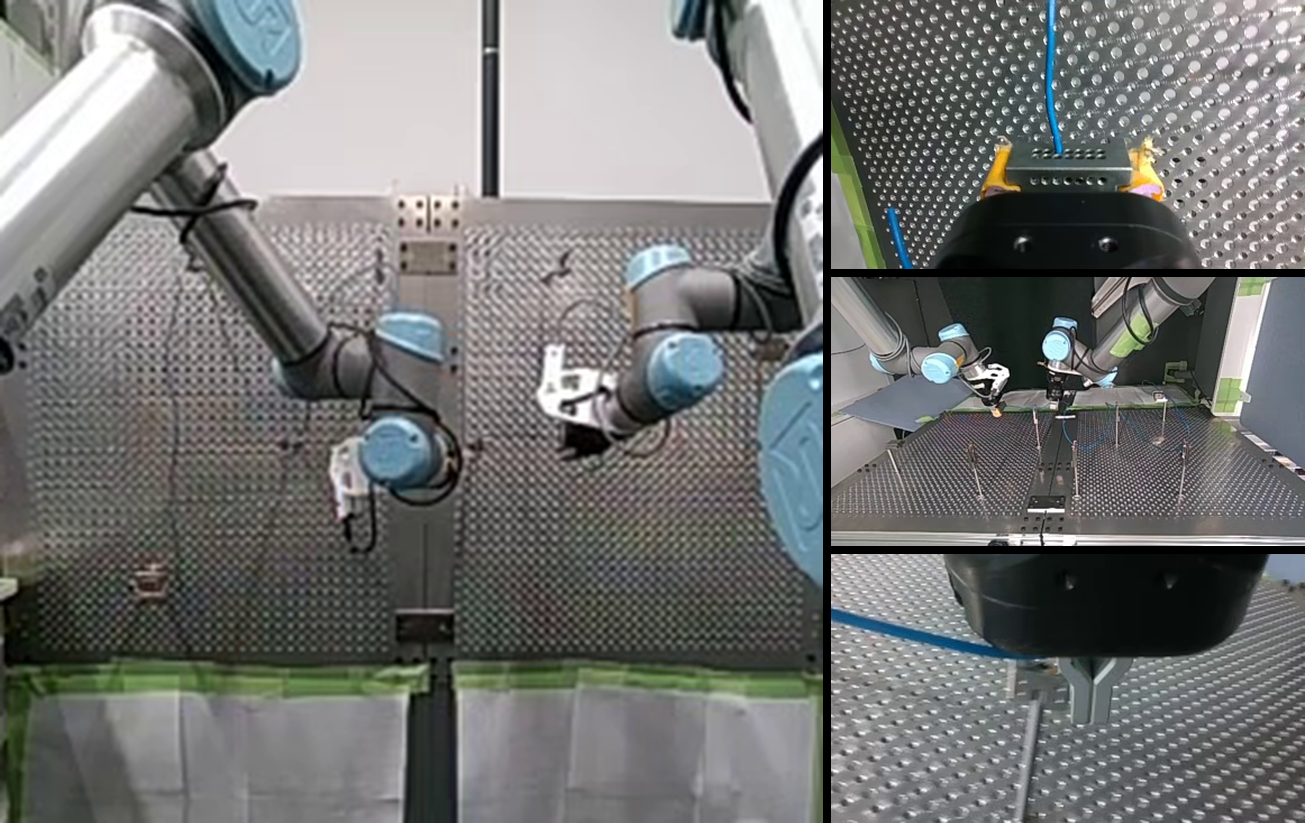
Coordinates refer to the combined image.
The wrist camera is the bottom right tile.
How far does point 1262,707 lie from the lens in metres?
0.46

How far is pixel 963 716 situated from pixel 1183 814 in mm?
185

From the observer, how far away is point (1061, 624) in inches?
3.40

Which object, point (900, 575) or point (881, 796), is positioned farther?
point (900, 575)

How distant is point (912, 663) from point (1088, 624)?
14.19 inches

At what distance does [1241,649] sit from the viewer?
0.56 m

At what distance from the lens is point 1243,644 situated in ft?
1.89

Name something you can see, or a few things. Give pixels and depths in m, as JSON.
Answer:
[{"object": "post", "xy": [1028, 764], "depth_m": 0.255}]

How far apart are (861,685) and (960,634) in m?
0.13

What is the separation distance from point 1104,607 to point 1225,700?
40.2 cm

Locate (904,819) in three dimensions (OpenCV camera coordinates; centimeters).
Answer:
(-10.2, 8.1, 27.9)

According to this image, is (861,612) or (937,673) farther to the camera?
(861,612)

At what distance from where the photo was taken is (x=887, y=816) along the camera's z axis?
0.28m

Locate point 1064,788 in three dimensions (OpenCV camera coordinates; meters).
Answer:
(-0.003, 0.071, 0.321)

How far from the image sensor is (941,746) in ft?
1.10

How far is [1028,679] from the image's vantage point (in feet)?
0.72

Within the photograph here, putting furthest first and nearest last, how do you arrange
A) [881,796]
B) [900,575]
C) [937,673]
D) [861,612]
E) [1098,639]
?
[900,575]
[861,612]
[937,673]
[881,796]
[1098,639]

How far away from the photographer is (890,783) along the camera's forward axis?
11.85 inches
